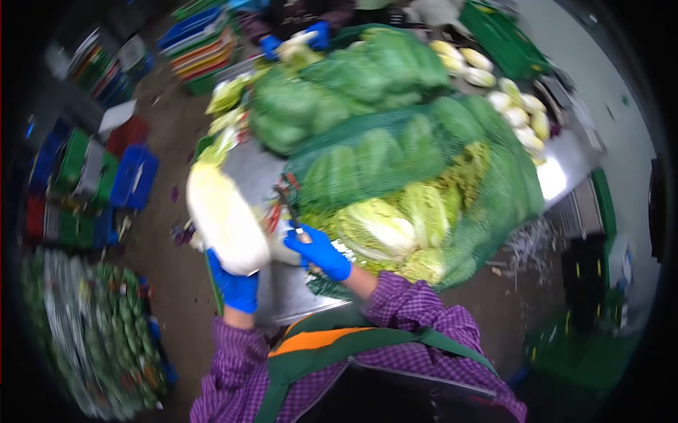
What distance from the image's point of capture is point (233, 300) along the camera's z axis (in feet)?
1.07

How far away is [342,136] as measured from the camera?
541 millimetres

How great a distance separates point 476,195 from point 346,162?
13.81 inches

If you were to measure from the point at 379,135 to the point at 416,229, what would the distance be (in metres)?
0.26

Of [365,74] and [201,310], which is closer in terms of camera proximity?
[365,74]

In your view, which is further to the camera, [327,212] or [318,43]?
[318,43]

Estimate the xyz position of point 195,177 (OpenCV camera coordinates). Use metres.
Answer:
(-0.226, -0.050, 0.294)

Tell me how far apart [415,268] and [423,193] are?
0.19 metres

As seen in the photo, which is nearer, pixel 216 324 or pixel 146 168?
pixel 216 324

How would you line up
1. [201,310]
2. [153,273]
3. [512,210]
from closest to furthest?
[512,210] → [201,310] → [153,273]

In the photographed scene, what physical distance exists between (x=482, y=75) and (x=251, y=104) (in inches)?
39.17

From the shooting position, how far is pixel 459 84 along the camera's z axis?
751mm

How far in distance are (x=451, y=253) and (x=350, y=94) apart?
49.9 cm

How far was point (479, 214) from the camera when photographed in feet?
1.33

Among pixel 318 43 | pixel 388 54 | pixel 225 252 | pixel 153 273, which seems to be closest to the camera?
pixel 225 252

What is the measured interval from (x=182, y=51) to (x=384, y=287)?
249.5 centimetres

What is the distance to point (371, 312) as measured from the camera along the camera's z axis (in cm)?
34.6

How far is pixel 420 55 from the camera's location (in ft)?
1.74

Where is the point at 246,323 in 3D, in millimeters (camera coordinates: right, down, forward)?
(-166, 214, 338)

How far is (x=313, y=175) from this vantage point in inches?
24.50

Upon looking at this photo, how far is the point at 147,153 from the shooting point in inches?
54.96

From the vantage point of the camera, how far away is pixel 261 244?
308mm

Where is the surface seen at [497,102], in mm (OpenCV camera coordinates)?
(719, -474, 678)
